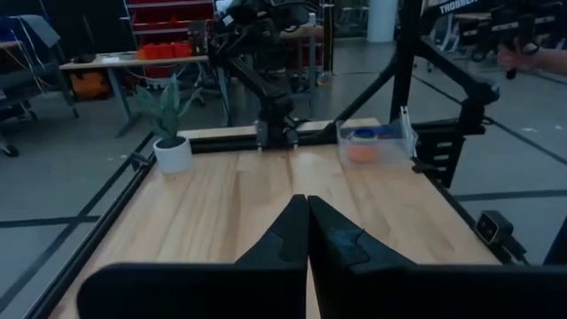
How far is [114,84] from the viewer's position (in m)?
2.962

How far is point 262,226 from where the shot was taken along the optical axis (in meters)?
0.579

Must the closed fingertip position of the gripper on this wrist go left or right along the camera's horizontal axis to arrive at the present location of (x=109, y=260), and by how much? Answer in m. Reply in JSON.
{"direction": "left", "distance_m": 0.332}

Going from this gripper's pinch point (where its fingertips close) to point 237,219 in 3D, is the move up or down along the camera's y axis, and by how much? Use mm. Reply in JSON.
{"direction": "down", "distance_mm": 100}

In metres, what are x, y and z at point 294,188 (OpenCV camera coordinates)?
(0.022, 0.062, 0.688)

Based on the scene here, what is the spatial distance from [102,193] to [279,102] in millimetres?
1878

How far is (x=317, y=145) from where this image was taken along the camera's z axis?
2.880 ft

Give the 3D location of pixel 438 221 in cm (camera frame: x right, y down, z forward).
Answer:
(30.5, 11.8, 56.5)

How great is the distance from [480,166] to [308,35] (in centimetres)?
181.4

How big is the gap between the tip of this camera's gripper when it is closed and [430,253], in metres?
0.480

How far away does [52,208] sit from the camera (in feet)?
6.436

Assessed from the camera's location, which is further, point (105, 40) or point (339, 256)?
point (105, 40)

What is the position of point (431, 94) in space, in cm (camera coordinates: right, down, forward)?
(186.4, -86.4, 362.2)

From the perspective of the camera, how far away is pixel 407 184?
0.680m

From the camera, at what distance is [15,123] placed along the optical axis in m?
3.415

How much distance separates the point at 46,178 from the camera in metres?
2.311

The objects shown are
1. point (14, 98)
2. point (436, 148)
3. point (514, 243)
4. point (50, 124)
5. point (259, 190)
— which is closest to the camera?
point (514, 243)

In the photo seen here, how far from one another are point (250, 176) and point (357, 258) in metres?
0.692

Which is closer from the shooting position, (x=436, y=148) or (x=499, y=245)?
(x=499, y=245)

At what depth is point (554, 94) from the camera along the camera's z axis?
11.701ft

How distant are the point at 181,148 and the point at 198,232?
0.911 feet

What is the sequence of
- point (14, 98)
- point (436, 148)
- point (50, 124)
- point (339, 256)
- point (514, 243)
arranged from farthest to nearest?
point (50, 124) > point (14, 98) > point (436, 148) > point (514, 243) > point (339, 256)

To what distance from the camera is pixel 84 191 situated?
2.124 meters

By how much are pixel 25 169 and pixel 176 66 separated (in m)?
1.734

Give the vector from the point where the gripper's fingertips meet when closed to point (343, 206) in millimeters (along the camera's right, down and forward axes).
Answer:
(115, 77, 510)

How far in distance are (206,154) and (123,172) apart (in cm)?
183.4

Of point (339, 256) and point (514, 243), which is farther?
point (514, 243)
